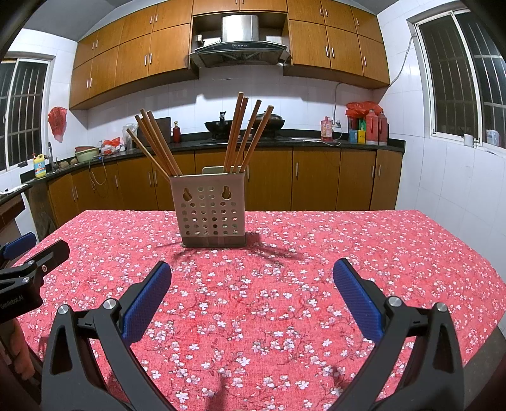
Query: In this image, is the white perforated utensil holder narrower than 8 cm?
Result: No
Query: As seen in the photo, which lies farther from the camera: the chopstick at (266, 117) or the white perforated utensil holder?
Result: The white perforated utensil holder, by depth.
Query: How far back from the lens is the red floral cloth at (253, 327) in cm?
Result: 19.9 cm or so.
